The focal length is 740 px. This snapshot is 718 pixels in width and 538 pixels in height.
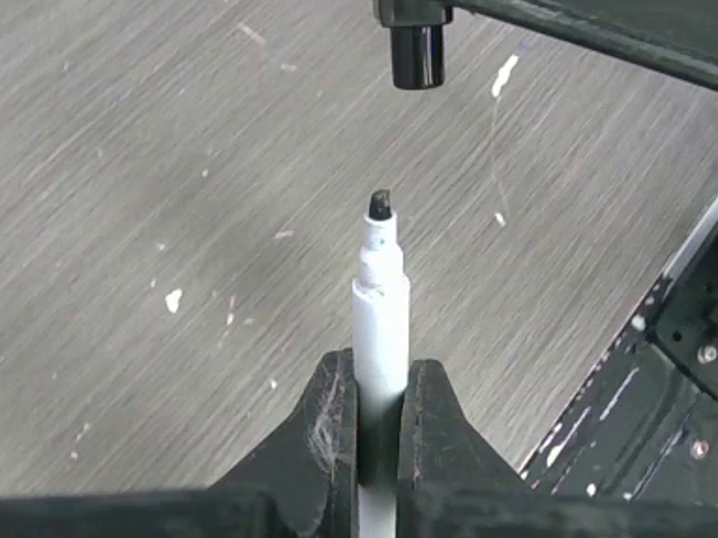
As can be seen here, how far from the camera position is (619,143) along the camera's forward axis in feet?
1.49

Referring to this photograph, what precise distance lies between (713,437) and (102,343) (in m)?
0.34

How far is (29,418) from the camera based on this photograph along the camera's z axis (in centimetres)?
32.8

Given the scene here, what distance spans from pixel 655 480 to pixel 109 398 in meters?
0.29

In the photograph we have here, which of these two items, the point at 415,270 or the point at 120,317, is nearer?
the point at 120,317

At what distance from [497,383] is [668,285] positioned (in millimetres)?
131

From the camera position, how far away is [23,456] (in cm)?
32.4

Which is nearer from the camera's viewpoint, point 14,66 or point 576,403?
point 14,66

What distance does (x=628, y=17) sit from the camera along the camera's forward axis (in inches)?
4.38

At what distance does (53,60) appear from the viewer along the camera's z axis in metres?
0.37

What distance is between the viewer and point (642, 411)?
1.347ft

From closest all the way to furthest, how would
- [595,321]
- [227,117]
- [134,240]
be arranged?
[134,240] < [227,117] < [595,321]

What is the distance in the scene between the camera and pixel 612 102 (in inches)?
18.05

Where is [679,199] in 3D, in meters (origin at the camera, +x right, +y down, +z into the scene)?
(0.202, -0.044, 0.455)

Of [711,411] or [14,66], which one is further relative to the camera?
[711,411]

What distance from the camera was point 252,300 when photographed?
36.8 centimetres

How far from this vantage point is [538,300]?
1.347 ft

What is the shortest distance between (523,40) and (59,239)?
11.49 inches

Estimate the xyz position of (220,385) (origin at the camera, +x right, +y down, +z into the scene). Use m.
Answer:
(-0.066, 0.056, 0.354)

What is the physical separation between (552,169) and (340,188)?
0.431 ft

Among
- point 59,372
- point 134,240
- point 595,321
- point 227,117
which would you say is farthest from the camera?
point 595,321

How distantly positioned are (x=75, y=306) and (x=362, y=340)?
0.26 meters

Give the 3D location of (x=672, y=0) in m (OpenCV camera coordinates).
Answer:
(0.048, -0.041, 0.110)
